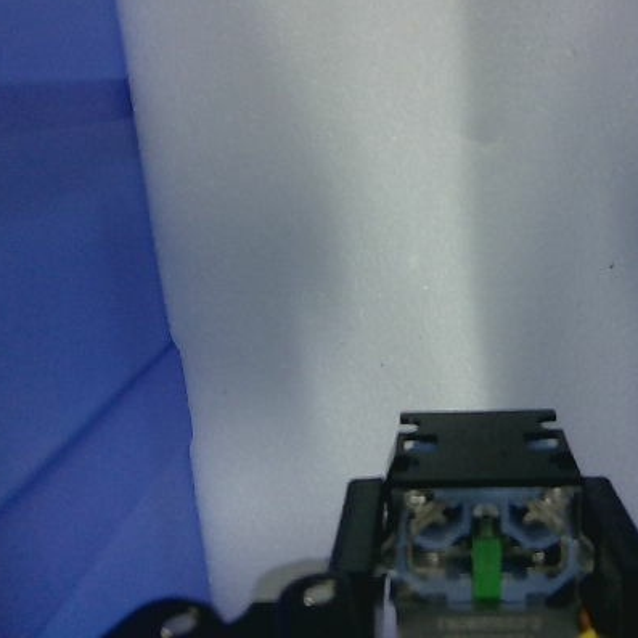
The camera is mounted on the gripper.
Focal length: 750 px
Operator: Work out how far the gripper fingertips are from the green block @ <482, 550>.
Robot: 2.5 cm.
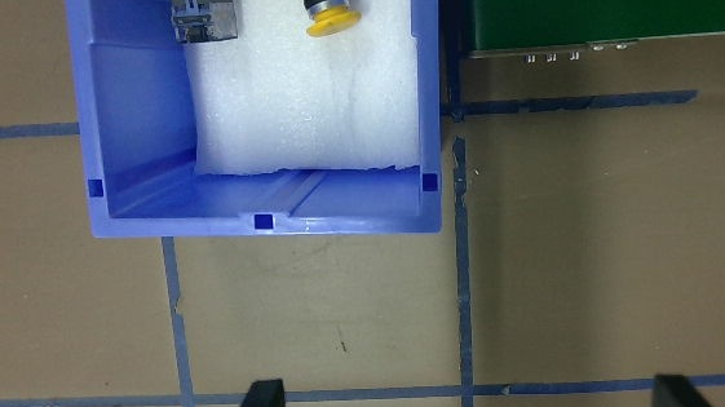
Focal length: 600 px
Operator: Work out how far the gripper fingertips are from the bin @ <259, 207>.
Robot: 21.0 cm.
